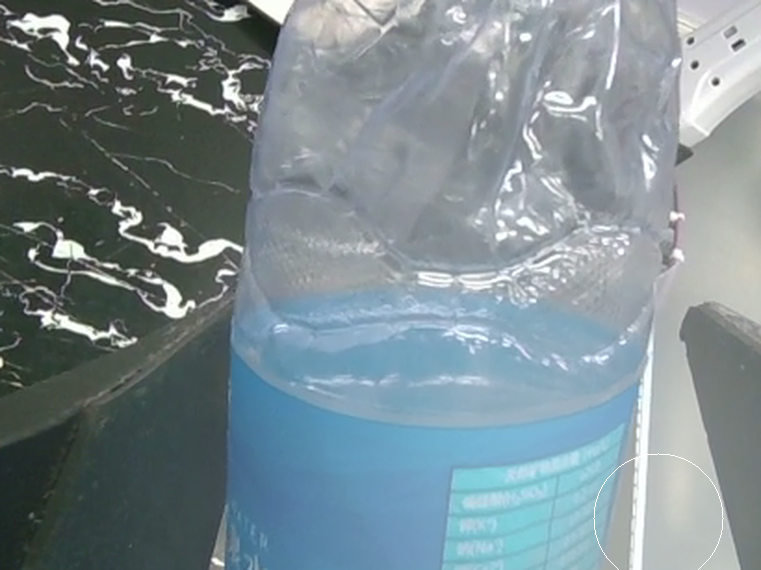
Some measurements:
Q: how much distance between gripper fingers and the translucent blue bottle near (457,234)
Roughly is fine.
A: 0.06 meters.
